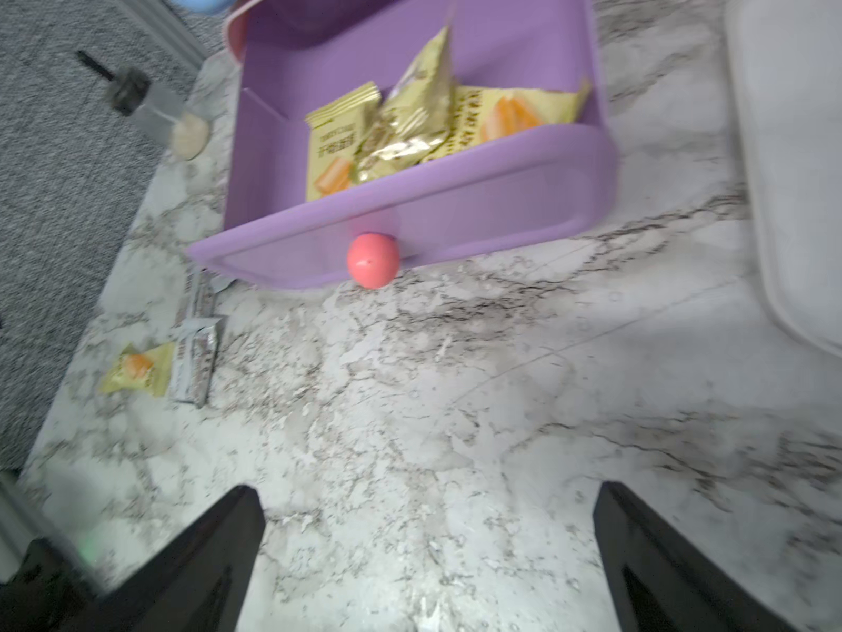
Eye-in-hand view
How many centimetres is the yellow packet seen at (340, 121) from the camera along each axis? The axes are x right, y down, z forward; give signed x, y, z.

(-5.2, -10.5, 21.6)

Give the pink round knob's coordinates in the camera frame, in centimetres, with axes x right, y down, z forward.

(-2.2, -1.9, 15.3)

